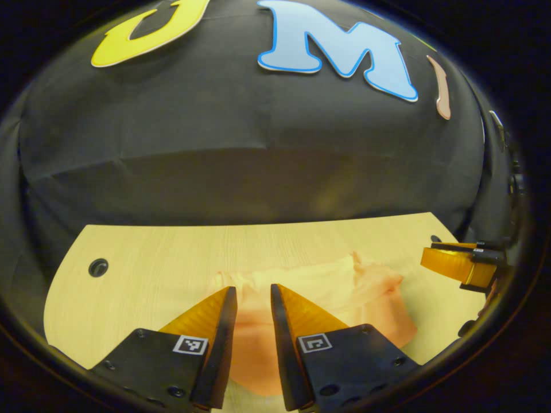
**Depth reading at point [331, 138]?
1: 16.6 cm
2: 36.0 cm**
2

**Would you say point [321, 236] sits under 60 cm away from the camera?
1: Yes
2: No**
1

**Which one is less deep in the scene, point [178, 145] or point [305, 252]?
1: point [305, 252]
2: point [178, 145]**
2

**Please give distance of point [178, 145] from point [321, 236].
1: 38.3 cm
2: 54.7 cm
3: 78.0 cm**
1

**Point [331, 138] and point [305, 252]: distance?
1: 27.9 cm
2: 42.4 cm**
1

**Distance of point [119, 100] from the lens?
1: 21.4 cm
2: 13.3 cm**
1

